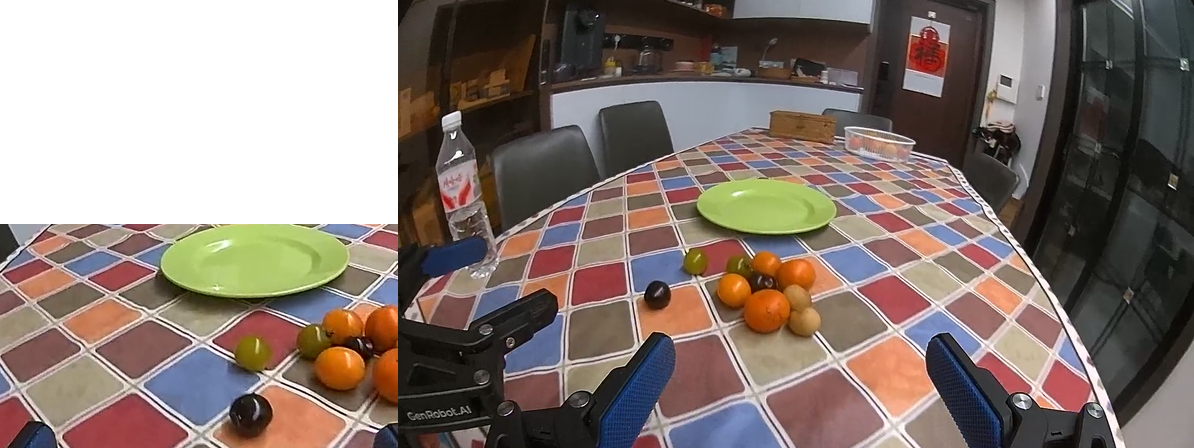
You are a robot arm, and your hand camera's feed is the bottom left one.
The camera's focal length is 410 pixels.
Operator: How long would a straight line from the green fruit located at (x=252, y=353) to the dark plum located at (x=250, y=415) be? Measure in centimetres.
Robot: Approximately 6.7 centimetres.
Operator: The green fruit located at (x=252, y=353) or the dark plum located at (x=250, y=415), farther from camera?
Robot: The green fruit is farther.
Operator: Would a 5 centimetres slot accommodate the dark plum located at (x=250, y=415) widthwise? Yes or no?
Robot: yes
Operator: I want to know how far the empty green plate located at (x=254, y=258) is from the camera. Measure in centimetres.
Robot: The camera is 49.7 centimetres from the empty green plate located at (x=254, y=258).
